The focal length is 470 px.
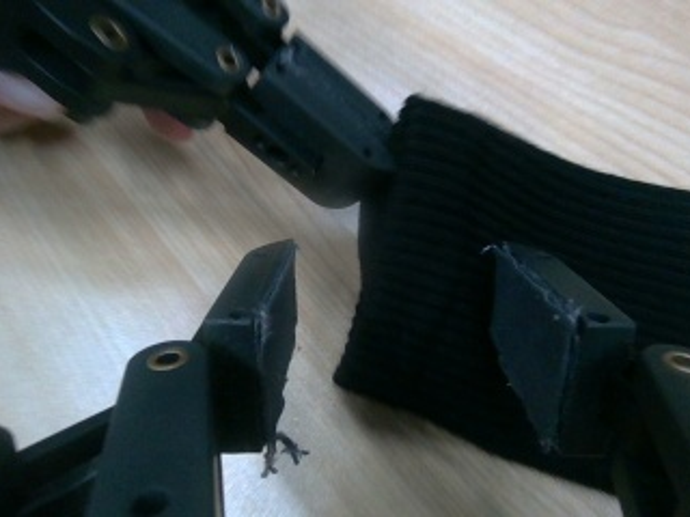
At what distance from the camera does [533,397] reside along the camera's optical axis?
0.08m

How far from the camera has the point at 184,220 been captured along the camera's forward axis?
15.5 centimetres

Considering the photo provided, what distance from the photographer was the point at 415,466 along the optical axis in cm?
11.6

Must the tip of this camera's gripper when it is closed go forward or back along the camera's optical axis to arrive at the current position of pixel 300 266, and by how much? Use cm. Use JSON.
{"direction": "forward", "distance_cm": 3.1}

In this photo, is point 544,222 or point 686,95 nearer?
point 544,222

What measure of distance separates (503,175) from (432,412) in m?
0.06

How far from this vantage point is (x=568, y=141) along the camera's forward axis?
0.15 meters

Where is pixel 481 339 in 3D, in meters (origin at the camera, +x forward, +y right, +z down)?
(0.099, 0.029, 0.017)

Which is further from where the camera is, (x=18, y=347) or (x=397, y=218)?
(x=18, y=347)

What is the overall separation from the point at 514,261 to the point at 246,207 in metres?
0.09

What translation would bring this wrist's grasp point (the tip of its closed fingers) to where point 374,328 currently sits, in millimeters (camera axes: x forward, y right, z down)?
(3, -3, 11)

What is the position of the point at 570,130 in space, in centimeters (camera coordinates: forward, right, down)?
(15.5, 7.5, -4.3)

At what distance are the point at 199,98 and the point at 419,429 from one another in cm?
9.4

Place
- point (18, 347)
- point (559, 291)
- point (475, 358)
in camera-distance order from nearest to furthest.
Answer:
point (559, 291), point (475, 358), point (18, 347)

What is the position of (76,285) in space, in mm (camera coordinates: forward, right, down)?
(148, -85, 9)

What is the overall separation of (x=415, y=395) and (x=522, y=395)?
0.04m

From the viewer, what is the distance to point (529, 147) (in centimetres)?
10.6

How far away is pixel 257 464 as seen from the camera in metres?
0.12

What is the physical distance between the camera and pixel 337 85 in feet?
0.37

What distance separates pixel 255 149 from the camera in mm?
111

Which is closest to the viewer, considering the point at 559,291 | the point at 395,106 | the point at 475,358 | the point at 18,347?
the point at 559,291

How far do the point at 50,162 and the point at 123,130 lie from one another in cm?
2.9

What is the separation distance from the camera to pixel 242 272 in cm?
8.7

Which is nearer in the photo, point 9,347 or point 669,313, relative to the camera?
point 669,313

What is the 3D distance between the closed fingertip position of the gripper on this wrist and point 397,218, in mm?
17

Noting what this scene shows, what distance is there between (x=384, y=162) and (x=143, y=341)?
87 millimetres

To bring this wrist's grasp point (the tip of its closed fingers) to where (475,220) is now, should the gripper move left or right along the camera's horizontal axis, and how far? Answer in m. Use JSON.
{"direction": "right", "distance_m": 0.018}
